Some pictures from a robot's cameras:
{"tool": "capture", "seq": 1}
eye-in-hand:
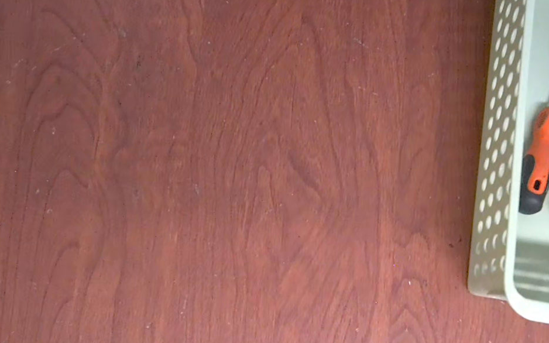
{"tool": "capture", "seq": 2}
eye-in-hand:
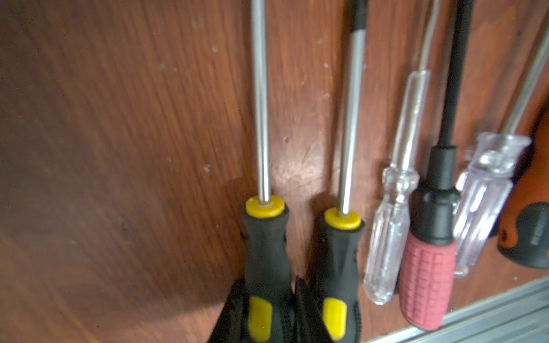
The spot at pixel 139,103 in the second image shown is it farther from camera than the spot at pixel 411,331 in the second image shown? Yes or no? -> no
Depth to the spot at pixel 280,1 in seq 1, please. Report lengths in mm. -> 354mm
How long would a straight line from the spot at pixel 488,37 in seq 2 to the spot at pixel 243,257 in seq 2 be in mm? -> 132mm
